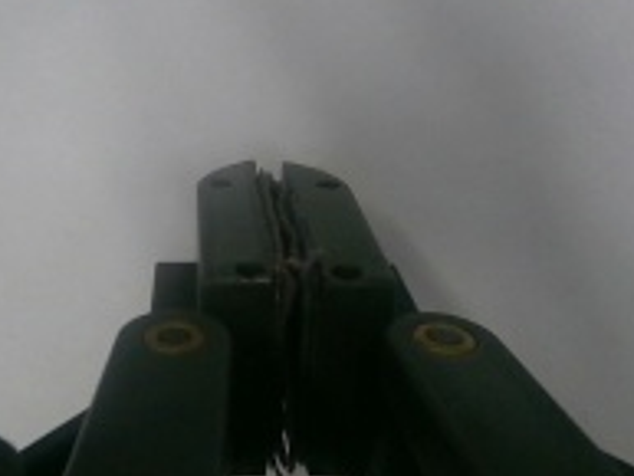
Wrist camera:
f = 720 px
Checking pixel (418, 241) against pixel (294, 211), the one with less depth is pixel (294, 211).
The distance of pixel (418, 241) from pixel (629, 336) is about 3.9 centimeters.
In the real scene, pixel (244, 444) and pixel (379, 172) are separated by 5.9 centimeters, point to point.
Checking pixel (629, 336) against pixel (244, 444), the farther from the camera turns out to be pixel (629, 336).
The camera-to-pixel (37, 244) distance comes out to 11.7 centimeters.
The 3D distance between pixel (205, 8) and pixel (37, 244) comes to 5.0 centimeters.
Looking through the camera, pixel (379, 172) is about 12.5 centimeters away.
